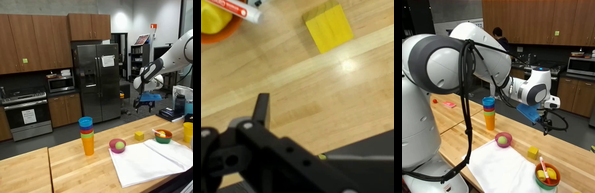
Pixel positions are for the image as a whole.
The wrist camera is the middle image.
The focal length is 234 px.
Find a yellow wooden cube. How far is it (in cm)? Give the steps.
Location: (330, 29)
Edge pixels: (310, 34), (345, 16)
Size in the image = √((345 - 310)² + (34 - 16)²) = 39 px
Real size ≈ 5.1 cm
Depth = focal length · real size / size in the image = 234 · 5.1 / 39 = 30.6 cm
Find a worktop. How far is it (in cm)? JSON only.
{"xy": [285, 84], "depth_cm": 40.2}
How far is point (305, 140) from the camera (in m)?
0.461
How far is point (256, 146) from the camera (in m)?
0.098
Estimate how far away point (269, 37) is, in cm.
36.4
